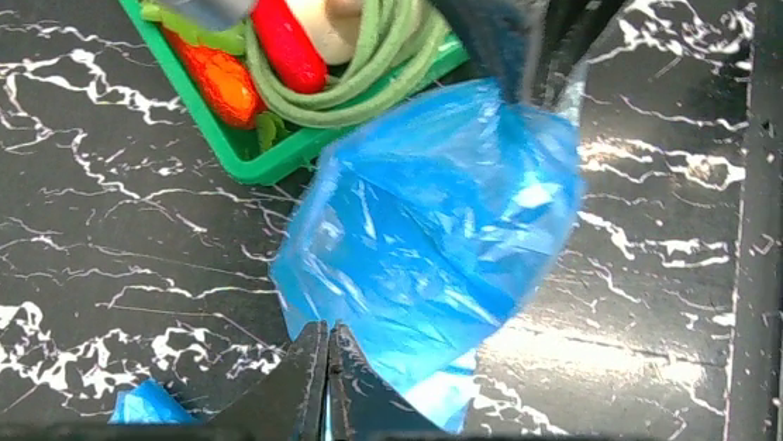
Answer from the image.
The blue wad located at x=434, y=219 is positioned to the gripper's right.
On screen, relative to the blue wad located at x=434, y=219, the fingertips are lower.
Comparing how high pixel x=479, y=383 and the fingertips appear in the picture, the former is lower.
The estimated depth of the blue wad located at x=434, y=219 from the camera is 174 mm.
